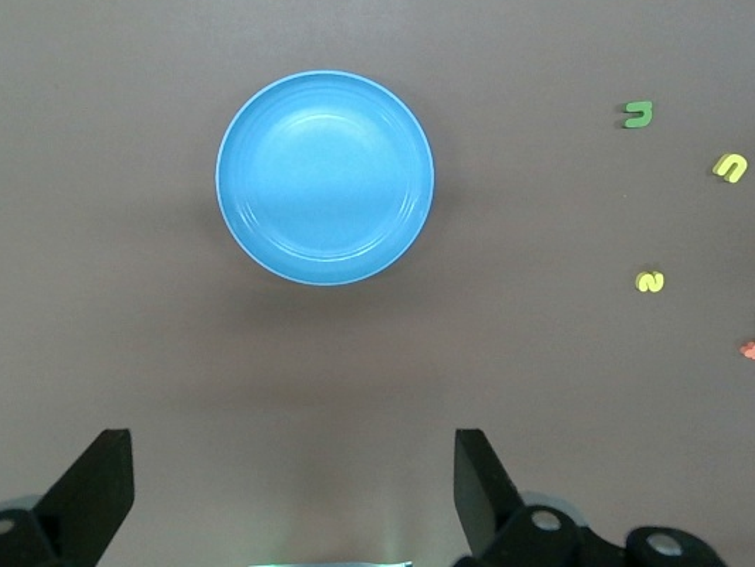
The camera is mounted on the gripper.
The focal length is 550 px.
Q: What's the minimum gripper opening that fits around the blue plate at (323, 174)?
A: 19.6 centimeters.
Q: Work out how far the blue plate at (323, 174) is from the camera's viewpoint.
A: 51.3 centimeters.
